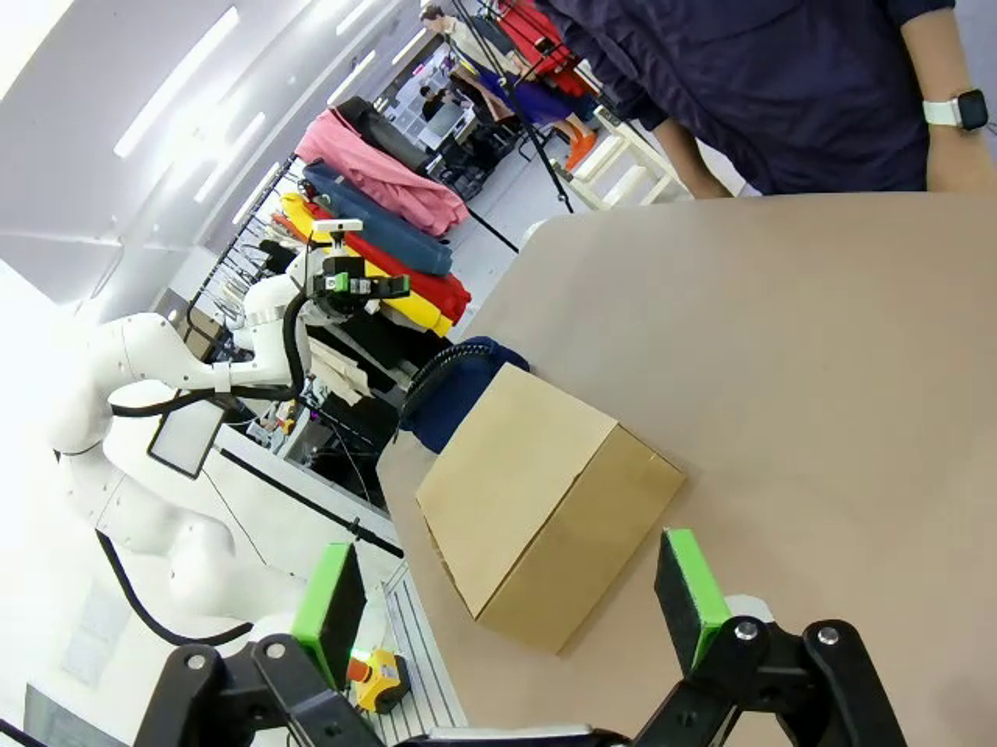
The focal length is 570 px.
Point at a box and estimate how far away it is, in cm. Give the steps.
Location: (541, 497)
Edges: (466, 602), (602, 414)
Size in the image = sqrt((602 - 466)^2 + (602 - 414)^2) = 232 px
Physical size: about 17.5 cm
Depth = focal length * physical size / size in the image = 570 * 17.5 / 232 = 43.0 cm
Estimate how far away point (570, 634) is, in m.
0.421
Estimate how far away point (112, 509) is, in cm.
75.4
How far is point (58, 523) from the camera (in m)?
1.044
